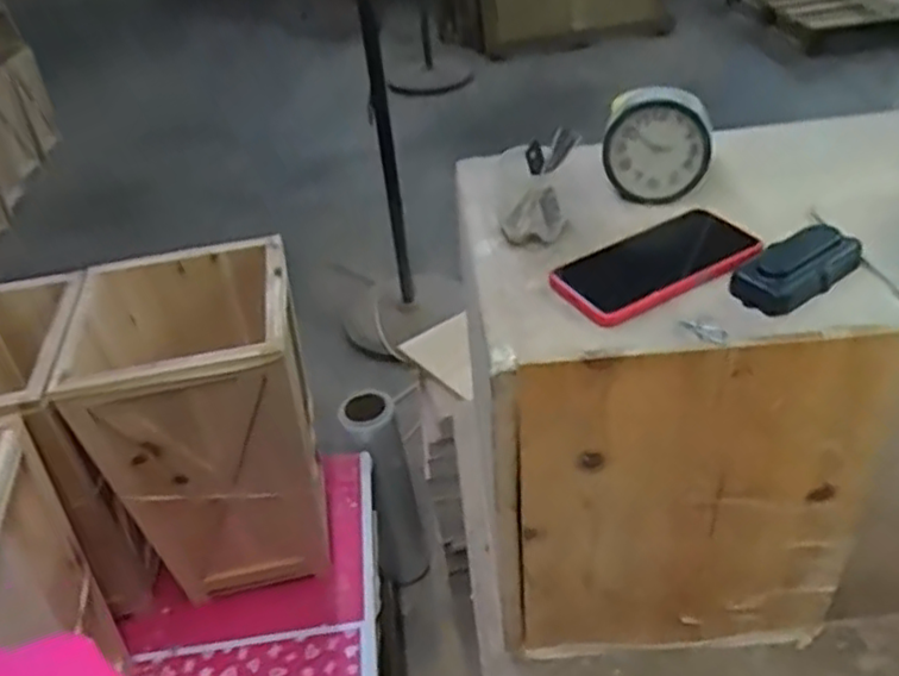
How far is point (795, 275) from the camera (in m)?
0.585
